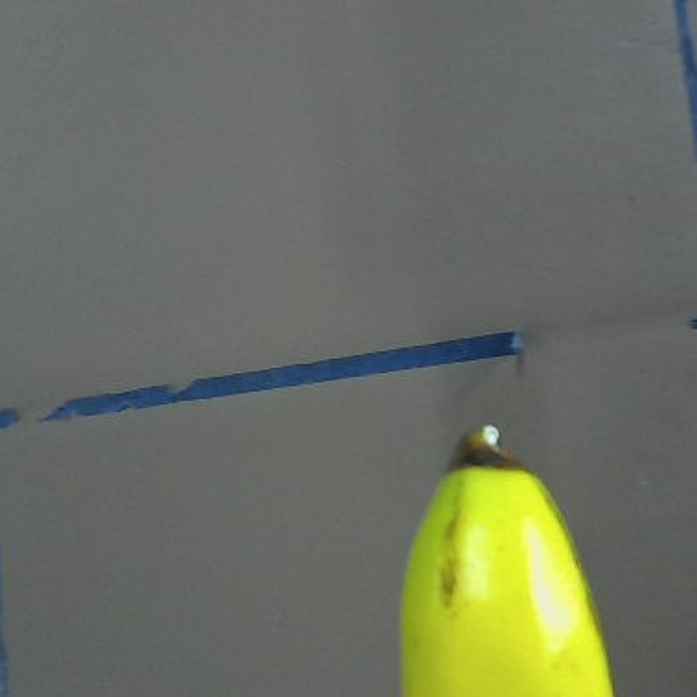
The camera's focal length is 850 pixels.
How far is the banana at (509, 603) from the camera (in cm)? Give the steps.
Actual size ~ 3.0 cm
Opposite edges: (402, 609), (591, 600)
Apparent size = sqrt((591 - 402)**2 + (609 - 600)**2) = 189 px
Depth = focal length * actual size / apparent size = 850 * 3.0 / 189 = 13.5 cm
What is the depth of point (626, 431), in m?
0.351
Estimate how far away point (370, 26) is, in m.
0.398
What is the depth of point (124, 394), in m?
0.436
